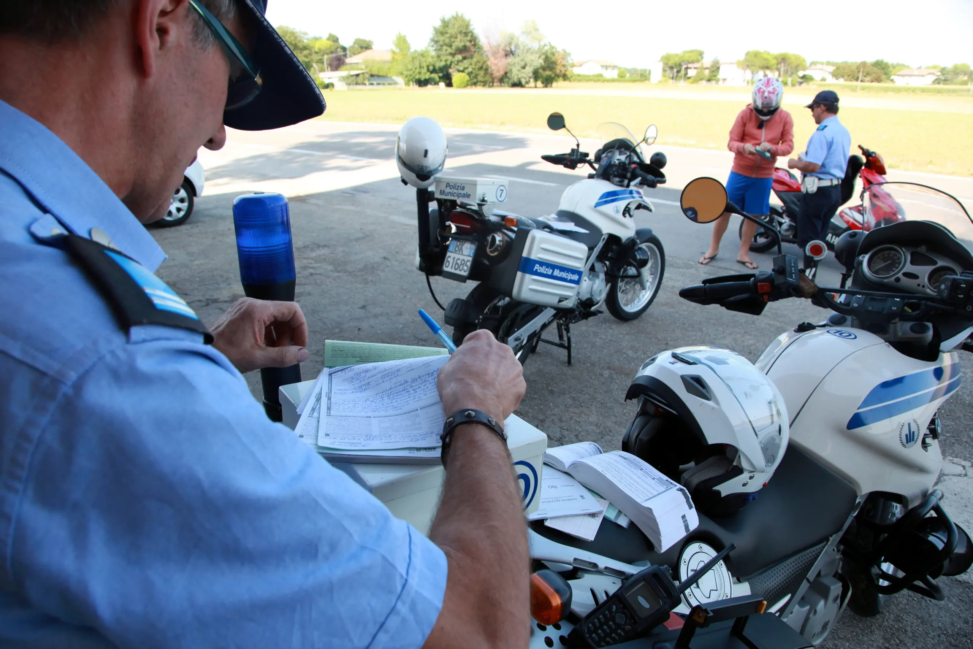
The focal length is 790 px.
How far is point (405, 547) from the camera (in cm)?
59.8
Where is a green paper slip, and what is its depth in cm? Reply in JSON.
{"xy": [373, 352], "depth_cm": 105.2}
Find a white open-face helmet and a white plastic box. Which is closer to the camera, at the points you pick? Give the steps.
White open-face helmet: at (709, 424), depth ~ 121.3 cm
White plastic box: at (427, 478), depth ~ 86.6 cm
Depths: 86.6 < 121.3
Answer: white plastic box
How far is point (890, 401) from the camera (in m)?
1.334
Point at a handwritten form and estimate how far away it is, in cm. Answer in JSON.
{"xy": [377, 407], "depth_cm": 91.6}
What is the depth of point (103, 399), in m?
0.514
